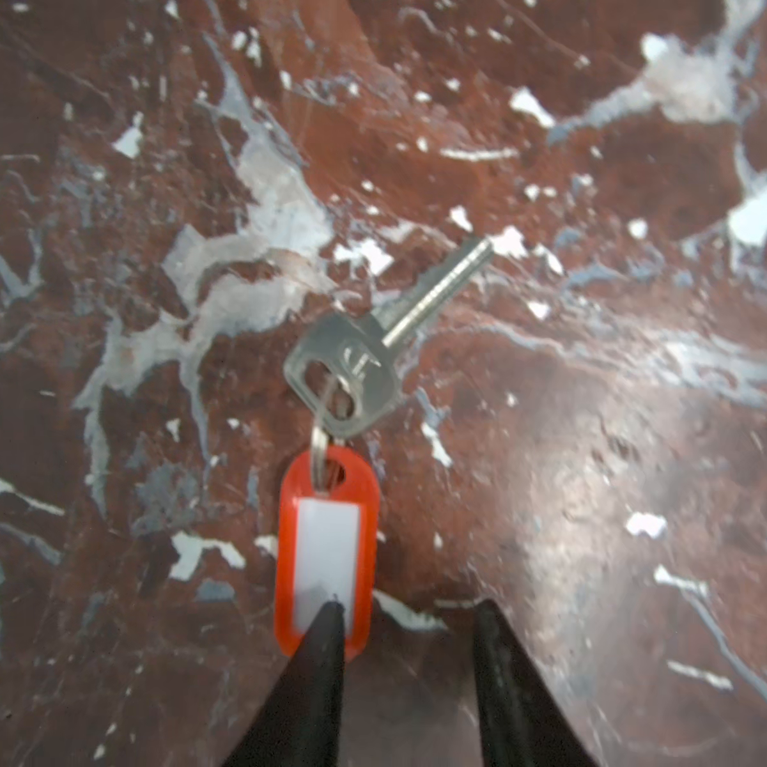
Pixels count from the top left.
Q: Taking the top-left corner as the origin, which would have the minimum y pixel coordinate, the red-orange tag at (329, 525) or the silver key at (355, 347)?
A: the silver key
Q: Does a band rising from the image's bottom edge touch the silver key at (355, 347) before it touches the red-orange tag at (329, 525)?
A: no
